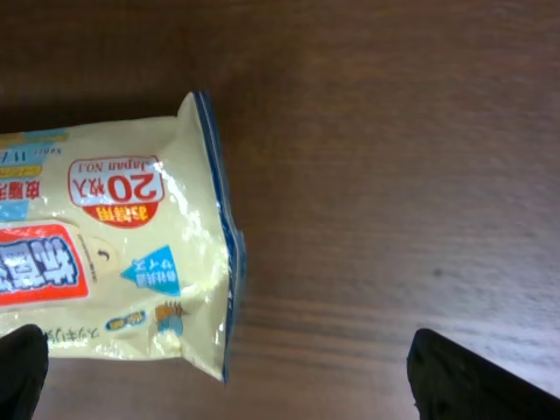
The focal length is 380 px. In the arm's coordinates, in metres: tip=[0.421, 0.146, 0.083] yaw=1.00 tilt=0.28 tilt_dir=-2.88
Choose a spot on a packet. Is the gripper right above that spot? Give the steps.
Packet: pixel (57, 229)
Spot straight below the gripper: (266, 238)
Error right in the image ≈ -0.081 m
Error up in the image ≈ 0.011 m
Image right, in the arm's axes = (cos(yaw), sin(yaw)) = (cos(1.00), sin(1.00)) = (0.540, 0.841)
Image up, in the arm's axes = (-sin(yaw), cos(yaw)) = (-0.841, 0.540)
Move = error right * image right + error up * image up = -0.081 * (0.540, 0.841) + 0.011 * (-0.841, 0.540) = (-0.053, -0.062) m
Target = tip + move = (0.421, 0.146) + (-0.053, -0.062) = (0.368, 0.084) m
Length of the move = sqrt((-0.053)^2 + (-0.062)^2) = 0.082 m
Lined up (within 0.02 m)? 0.082 >= 0.02, so no
